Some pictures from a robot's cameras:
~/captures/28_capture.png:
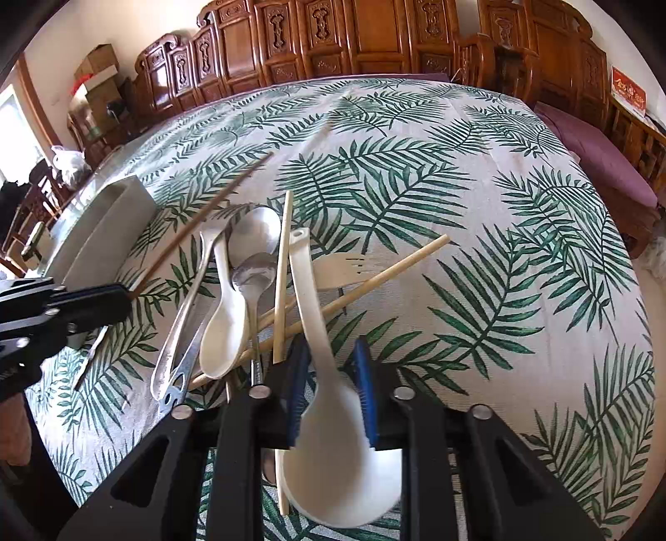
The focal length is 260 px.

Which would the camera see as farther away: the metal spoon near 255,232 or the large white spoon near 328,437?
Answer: The more distant is the metal spoon.
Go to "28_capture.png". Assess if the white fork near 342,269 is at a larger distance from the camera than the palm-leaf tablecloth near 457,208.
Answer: no
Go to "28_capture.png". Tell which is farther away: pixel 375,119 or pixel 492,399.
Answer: The more distant is pixel 375,119.
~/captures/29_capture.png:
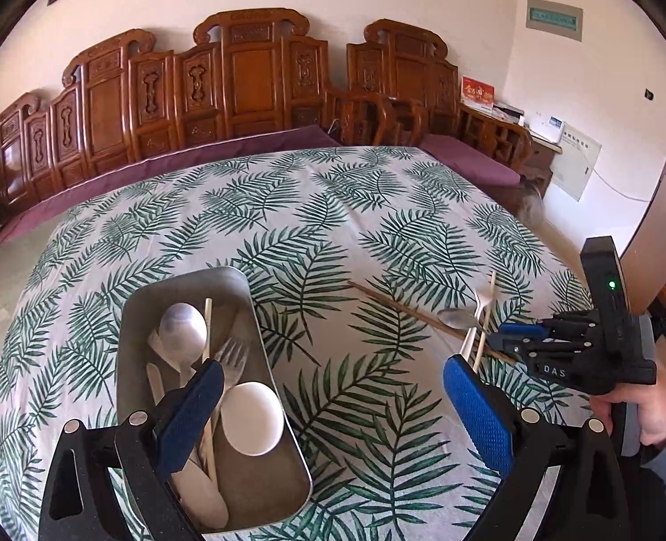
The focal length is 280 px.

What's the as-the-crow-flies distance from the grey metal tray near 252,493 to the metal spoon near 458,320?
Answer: About 260 millimeters, straight-line.
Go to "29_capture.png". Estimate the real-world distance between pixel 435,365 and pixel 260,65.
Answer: Close to 1290 millimeters.
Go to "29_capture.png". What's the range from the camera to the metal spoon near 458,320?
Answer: Roughly 276 millimeters.
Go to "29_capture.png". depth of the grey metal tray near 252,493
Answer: Looks like 143 millimeters.
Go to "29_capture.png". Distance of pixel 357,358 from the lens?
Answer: Its depth is about 238 millimeters.
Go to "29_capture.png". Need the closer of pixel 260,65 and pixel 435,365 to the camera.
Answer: Pixel 435,365 is closer.
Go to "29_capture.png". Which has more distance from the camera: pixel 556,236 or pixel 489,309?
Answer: I think pixel 556,236.
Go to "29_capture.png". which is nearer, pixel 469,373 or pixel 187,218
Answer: Pixel 469,373 sits closer.
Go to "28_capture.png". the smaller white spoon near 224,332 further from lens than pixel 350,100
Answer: no
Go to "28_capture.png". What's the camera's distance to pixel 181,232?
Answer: It's roughly 215 millimeters from the lens.
